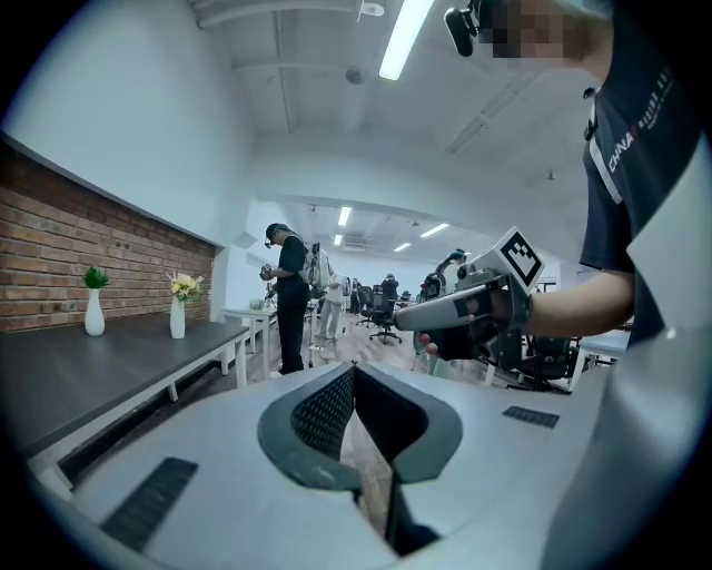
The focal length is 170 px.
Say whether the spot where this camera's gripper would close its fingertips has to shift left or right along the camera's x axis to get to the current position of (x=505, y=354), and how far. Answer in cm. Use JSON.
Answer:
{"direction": "right", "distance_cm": 15.5}

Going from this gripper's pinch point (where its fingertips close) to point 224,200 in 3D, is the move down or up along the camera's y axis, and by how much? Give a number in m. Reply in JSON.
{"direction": "up", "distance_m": 0.929}

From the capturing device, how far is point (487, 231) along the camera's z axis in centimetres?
229.9

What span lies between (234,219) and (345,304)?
256.9 cm

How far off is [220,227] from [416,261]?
16.044 ft

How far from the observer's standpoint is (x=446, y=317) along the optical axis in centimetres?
15.9

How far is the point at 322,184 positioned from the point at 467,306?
2.212 meters

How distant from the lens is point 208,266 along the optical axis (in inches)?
58.61

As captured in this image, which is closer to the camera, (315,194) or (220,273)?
(220,273)

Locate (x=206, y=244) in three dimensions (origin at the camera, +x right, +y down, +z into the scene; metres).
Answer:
(-1.564, -0.401, 1.411)

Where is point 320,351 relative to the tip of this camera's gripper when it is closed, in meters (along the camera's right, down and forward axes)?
(-0.571, 1.099, 2.546)

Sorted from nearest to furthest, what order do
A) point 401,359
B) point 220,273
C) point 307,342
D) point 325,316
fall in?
point 220,273
point 401,359
point 307,342
point 325,316

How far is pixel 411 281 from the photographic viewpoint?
4974 millimetres

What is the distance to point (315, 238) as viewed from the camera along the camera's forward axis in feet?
16.137

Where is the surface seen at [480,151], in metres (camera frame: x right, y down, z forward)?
(2.329, -2.428, 2.212)

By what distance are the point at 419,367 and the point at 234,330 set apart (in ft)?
7.600

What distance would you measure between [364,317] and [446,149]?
4.625m

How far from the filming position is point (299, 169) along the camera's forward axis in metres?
1.859

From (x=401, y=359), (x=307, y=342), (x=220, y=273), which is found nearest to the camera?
(x=220, y=273)

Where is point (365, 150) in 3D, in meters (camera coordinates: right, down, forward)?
(0.150, -1.842, 1.997)

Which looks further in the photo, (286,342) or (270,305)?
(270,305)

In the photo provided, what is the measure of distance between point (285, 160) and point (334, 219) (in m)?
2.653

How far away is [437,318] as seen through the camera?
16.2 cm

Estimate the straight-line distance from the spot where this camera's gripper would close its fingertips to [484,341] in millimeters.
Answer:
154

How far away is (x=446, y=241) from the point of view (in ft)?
15.417

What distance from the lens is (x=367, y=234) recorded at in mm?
4915

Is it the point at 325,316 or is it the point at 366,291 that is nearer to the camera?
the point at 325,316
